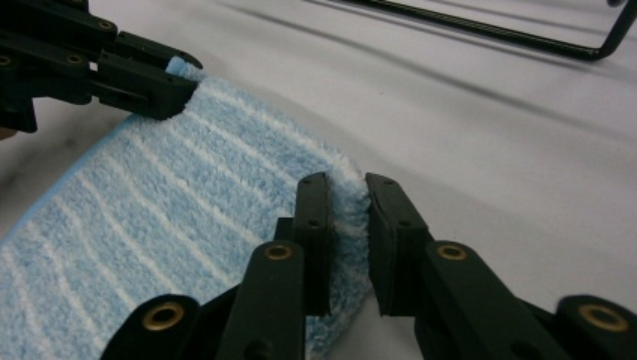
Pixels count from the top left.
(1) Depth reading at the surface at (416, 44) in cm?
Solution: 14.6 cm
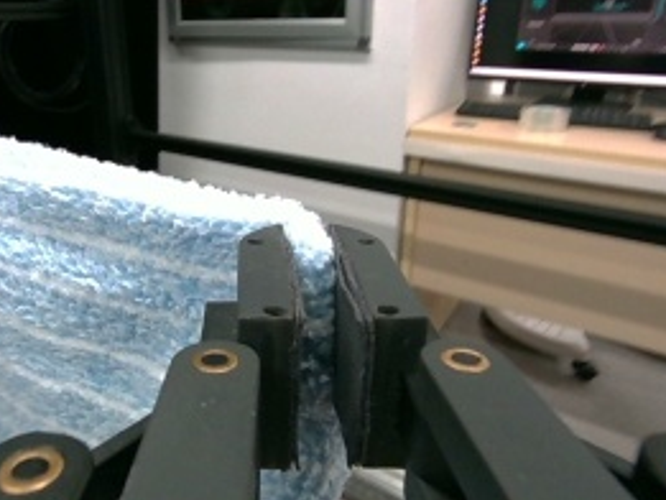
(2) Depth reading at the surface at (190, 133) in cm?
Solution: 164.9 cm
